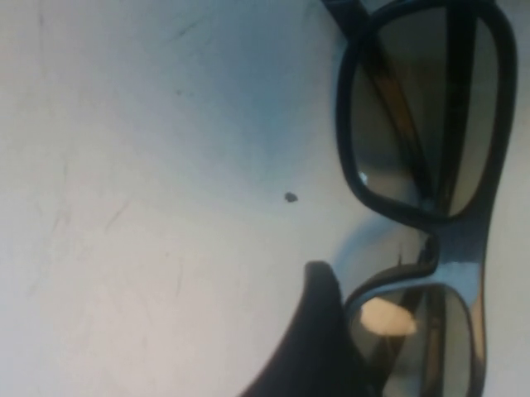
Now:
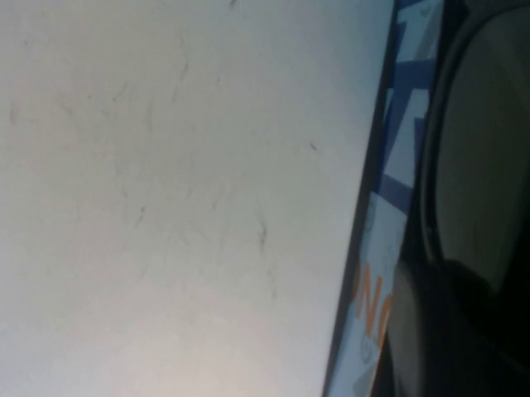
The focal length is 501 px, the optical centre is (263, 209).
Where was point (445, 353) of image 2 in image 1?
on the gripper
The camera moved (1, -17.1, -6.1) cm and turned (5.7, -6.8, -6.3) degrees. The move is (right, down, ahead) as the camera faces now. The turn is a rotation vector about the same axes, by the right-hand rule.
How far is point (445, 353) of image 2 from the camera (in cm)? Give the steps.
In image 1: it moves with the camera, so can't triangulate
Estimated depth: about 6.1 cm
